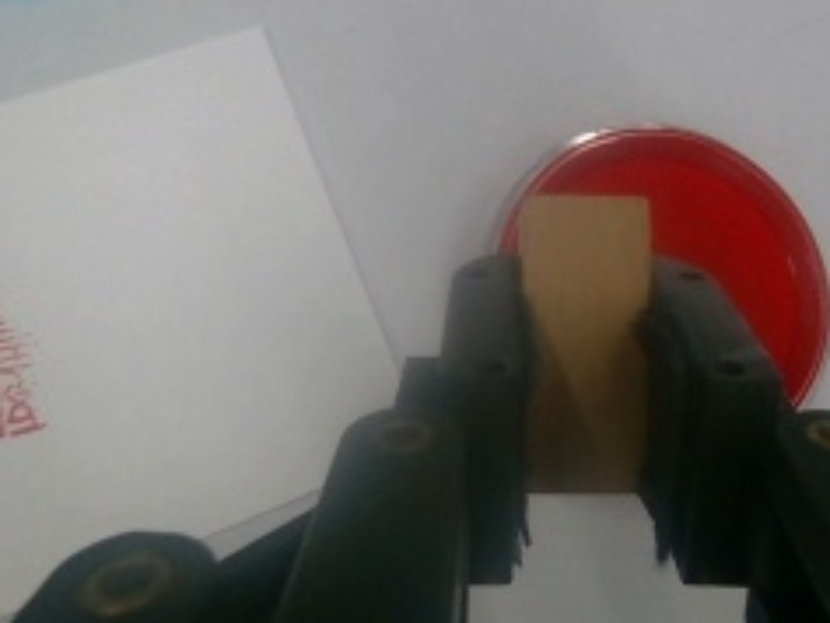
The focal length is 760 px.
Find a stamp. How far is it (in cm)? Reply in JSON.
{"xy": [586, 337], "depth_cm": 9.9}
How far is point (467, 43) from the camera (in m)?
0.18
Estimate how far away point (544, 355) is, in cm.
10.0
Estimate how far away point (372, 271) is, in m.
0.17
